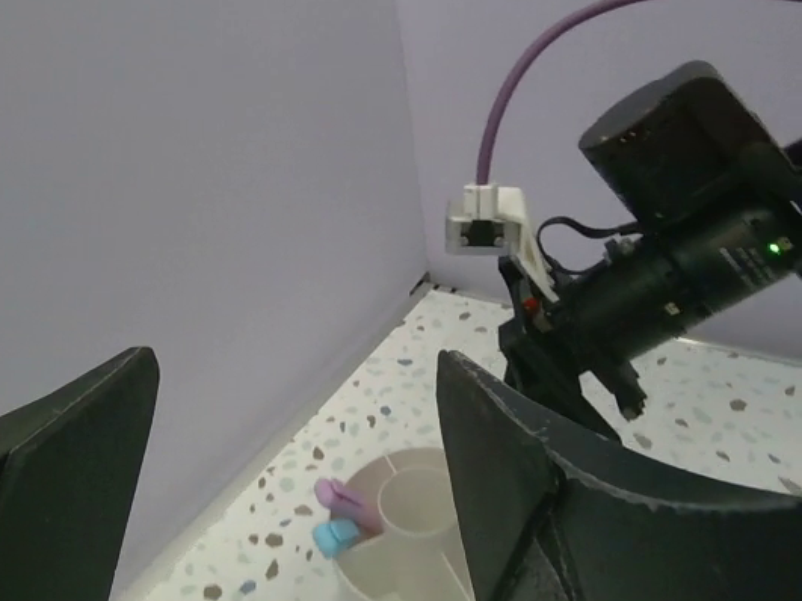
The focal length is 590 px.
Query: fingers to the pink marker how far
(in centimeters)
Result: roughly 32.6 cm
